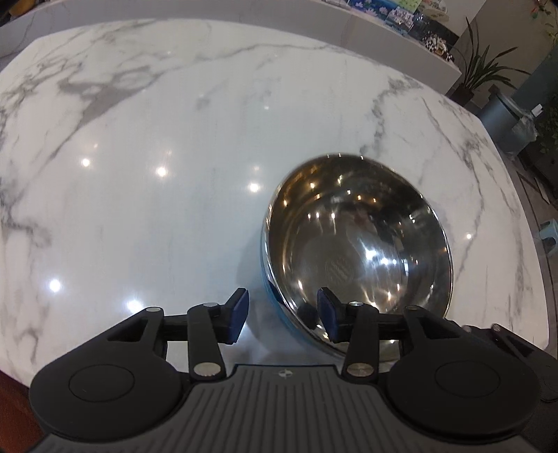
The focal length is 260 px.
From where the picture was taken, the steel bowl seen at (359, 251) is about 183 millimetres away.
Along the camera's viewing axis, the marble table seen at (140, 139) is 211 millimetres out.
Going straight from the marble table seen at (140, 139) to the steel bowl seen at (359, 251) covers 220 millimetres.
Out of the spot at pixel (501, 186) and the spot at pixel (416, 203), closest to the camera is the spot at pixel (416, 203).
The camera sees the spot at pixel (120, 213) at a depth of 179 millimetres.
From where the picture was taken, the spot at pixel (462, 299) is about 235 millimetres away.
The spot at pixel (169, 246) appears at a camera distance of 180 millimetres.
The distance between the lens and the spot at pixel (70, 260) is 151 millimetres.
